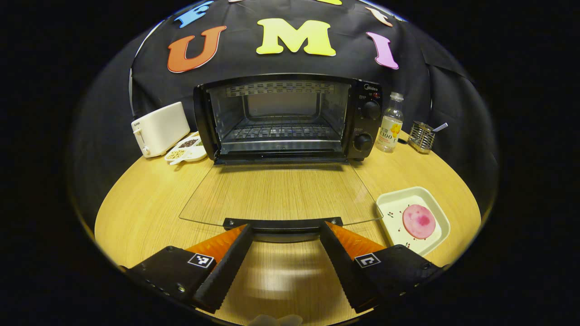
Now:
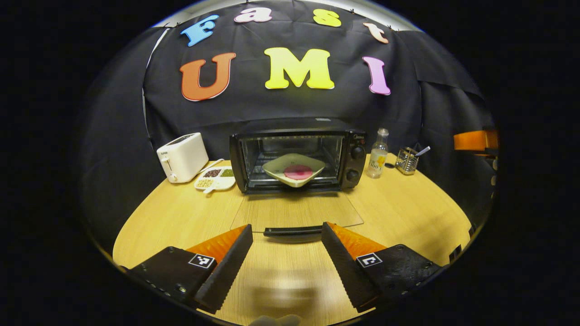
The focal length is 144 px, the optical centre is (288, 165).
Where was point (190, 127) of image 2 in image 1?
[173, 99]
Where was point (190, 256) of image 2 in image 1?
on the gripper
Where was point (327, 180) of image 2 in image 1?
[328, 147]
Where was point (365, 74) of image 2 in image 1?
[370, 47]
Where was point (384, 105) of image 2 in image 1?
[392, 80]
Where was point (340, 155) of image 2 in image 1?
[346, 113]
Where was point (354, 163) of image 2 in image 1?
[365, 123]
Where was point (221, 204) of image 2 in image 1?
[189, 178]
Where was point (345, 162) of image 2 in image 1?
[354, 122]
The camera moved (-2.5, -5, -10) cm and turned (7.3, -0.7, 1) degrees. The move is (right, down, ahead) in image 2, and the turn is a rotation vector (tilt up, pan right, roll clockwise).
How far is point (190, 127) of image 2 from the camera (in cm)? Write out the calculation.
In image 1: (173, 99)
Lens distortion: too large to triangulate
Depth ≈ 55.2 cm
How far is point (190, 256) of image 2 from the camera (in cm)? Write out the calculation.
In image 1: it moves with the camera, so can't triangulate
Depth ≈ 6.0 cm
